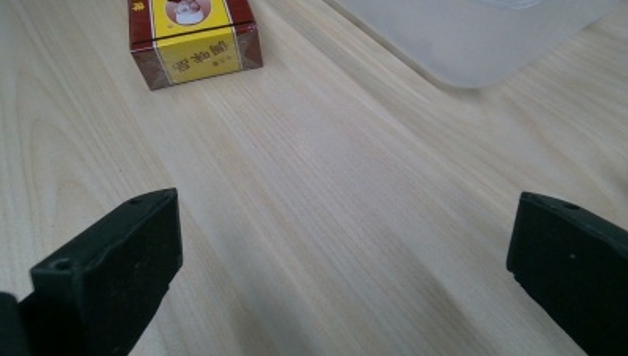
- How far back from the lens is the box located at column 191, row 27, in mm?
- 158 mm.
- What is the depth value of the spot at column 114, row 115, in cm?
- 16.4 cm.
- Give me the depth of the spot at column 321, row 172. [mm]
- 146 mm.
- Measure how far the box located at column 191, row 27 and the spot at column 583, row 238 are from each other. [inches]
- 6.5 in.
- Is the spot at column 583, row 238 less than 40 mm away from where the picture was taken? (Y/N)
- N.
